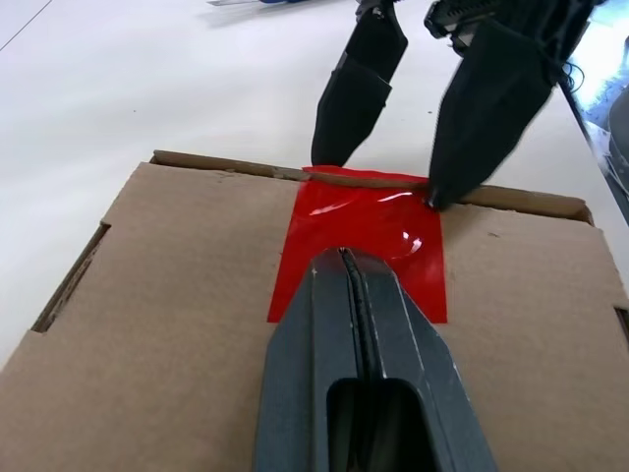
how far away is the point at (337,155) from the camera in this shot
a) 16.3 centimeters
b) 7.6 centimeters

a)

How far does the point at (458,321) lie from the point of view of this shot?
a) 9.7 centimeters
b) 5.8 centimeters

a)

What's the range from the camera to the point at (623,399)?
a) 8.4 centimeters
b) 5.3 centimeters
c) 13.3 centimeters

a)

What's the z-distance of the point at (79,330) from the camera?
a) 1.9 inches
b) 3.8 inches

b)

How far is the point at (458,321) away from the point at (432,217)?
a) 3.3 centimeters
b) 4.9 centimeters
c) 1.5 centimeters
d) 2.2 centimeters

a)

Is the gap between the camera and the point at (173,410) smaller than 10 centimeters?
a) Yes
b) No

a)

